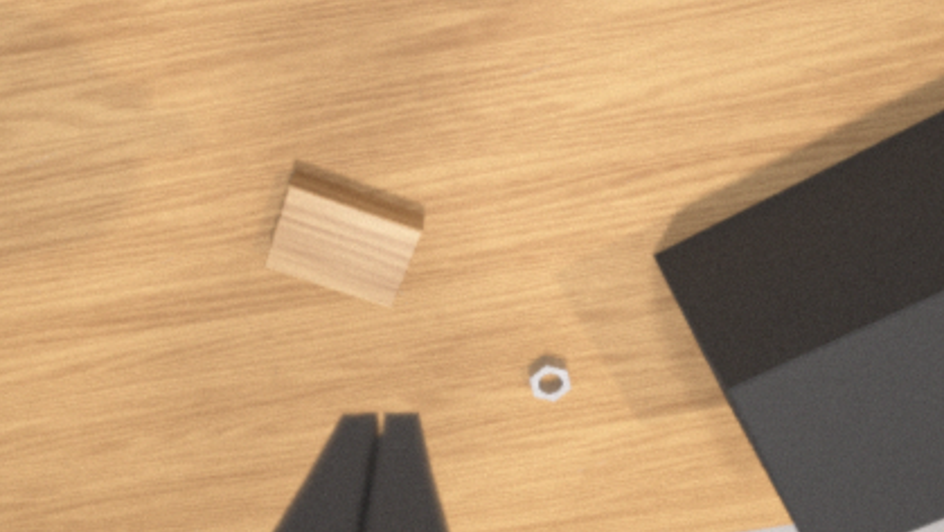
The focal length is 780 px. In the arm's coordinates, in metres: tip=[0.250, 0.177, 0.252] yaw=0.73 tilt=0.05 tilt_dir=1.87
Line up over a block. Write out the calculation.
Block: at (343, 240)
Spot straight below the gripper: (427, 74)
Offset right in the image: about -0.033 m
Offset up in the image: about -0.056 m
Image right, in the arm's axes = (cos(yaw), sin(yaw)) = (cos(0.73), sin(0.73)) = (0.745, 0.667)
Image up, in the arm's axes = (-sin(yaw), cos(yaw)) = (-0.667, 0.745)
Move = offset right * image right + offset up * image up = -0.033 * (0.745, 0.667) + (-0.056) * (-0.667, 0.745) = (0.013, -0.064) m
Target = tip + move = (0.250, 0.177) + (0.013, -0.064) = (0.263, 0.113) m
Distance to move = sqrt(0.013^2 + (-0.064)^2) = 0.065 m
Lined up already (within 0.02 m)? 0.065 >= 0.02, so no
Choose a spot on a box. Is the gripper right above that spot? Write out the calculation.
Box: at (922, 309)
Spot straight below the gripper: (427, 74)
Offset right in the image: about 0.139 m
Offset up in the image: about -0.048 m
Image right, in the arm's axes = (cos(yaw), sin(yaw)) = (cos(0.73), sin(0.73)) = (0.745, 0.667)
Image up, in the arm's axes = (-sin(yaw), cos(yaw)) = (-0.667, 0.745)
Move = offset right * image right + offset up * image up = 0.139 * (0.745, 0.667) + (-0.048) * (-0.667, 0.745) = (0.136, 0.057) m
Target = tip + move = (0.250, 0.177) + (0.136, 0.057) = (0.386, 0.234) m
Distance to move = sqrt(0.136^2 + 0.057^2) = 0.147 m
Lined up (within 0.02 m)? 0.147 >= 0.02, so no
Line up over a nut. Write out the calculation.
Nut: at (548, 368)
Spot straight below the gripper: (427, 74)
Offset right in the image: about 0.046 m
Offset up in the image: about -0.121 m
Image right, in the arm's axes = (cos(yaw), sin(yaw)) = (cos(0.73), sin(0.73)) = (0.745, 0.667)
Image up, in the arm's axes = (-sin(yaw), cos(yaw)) = (-0.667, 0.745)
Move = offset right * image right + offset up * image up = 0.046 * (0.745, 0.667) + (-0.121) * (-0.667, 0.745) = (0.115, -0.059) m
Target = tip + move = (0.250, 0.177) + (0.115, -0.059) = (0.365, 0.118) m
Distance to move = sqrt(0.115^2 + (-0.059)^2) = 0.129 m
Lined up already (within 0.02 m)? 0.129 >= 0.02, so no
